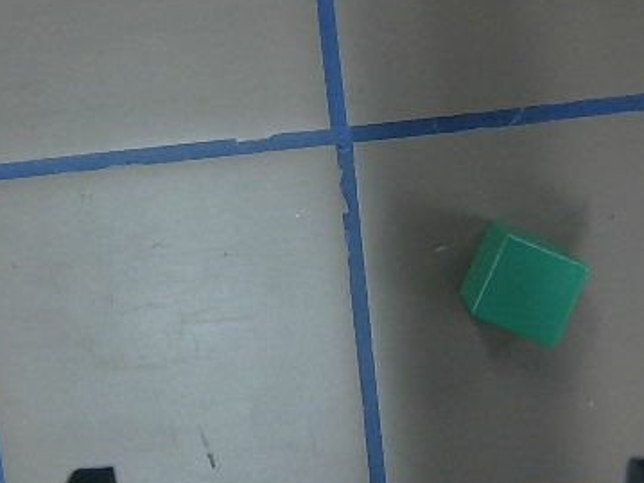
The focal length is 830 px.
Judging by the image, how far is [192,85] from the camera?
1.596ft

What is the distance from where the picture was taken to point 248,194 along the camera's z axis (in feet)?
1.637

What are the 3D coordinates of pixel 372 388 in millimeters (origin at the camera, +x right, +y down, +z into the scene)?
(31, 90, 521)

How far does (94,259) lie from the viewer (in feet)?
1.667

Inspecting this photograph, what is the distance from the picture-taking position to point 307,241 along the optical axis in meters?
0.504

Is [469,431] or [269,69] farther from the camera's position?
[469,431]

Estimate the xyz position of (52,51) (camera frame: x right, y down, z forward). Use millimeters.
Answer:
(-160, -113, 484)

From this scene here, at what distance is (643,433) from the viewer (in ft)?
1.721

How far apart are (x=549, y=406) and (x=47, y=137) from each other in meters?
0.347

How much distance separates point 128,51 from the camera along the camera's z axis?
483 millimetres

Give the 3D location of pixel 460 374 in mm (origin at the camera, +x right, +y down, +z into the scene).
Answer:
(84, 81, 519)

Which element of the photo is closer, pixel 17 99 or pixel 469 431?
pixel 17 99

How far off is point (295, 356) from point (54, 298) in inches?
6.00

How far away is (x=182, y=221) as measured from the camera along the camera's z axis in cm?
50.3

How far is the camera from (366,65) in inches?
19.02

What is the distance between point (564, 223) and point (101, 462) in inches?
12.70

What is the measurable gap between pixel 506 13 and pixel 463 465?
276 mm

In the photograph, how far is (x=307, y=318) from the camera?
0.513m

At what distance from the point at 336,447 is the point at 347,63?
0.237 meters

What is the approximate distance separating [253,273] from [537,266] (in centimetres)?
16.7
